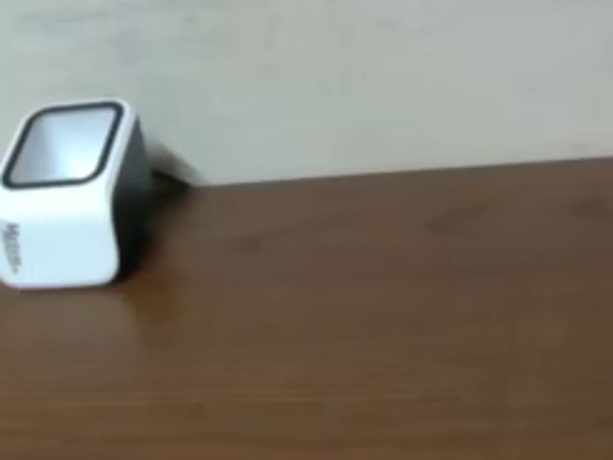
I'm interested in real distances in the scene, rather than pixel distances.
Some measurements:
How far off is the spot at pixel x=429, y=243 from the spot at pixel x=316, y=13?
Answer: 18.5 cm
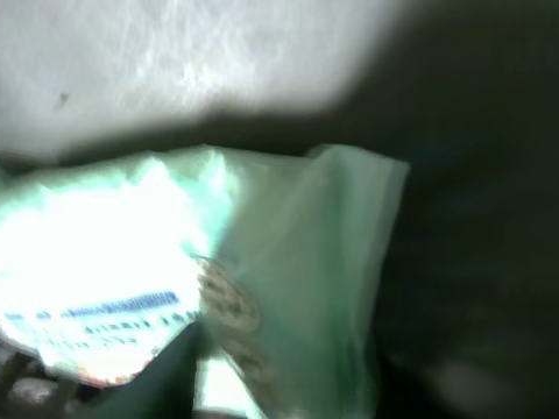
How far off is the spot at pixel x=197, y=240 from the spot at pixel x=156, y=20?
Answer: 4.2 cm
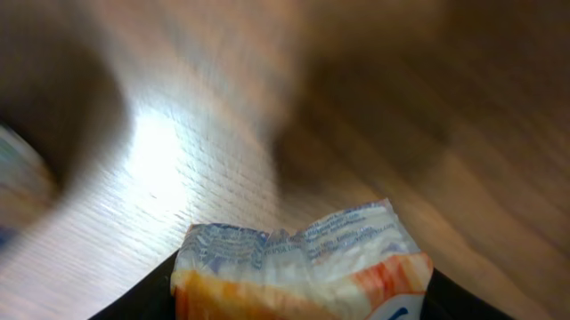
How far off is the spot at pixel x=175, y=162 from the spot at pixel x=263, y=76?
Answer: 5.7 cm
